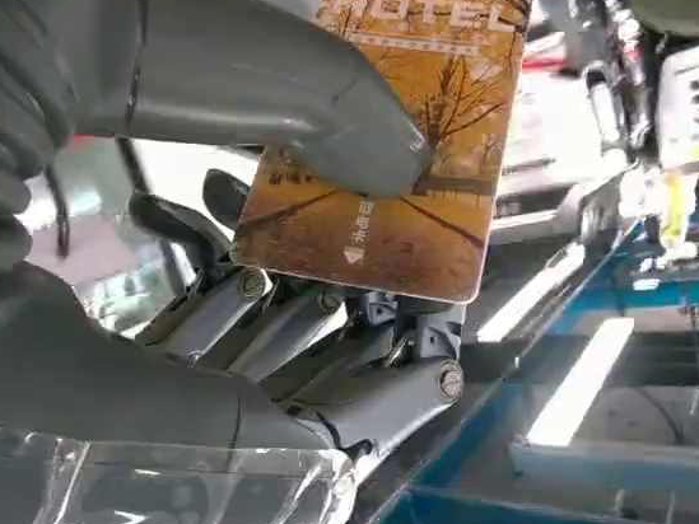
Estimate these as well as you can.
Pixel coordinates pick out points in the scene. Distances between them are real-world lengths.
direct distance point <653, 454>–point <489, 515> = 0.71 metres
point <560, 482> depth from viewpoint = 2.34 metres
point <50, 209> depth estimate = 1.39 metres
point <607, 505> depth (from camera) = 2.15 metres
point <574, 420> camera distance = 2.55 metres
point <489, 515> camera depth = 2.20 metres
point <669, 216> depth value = 1.69 metres
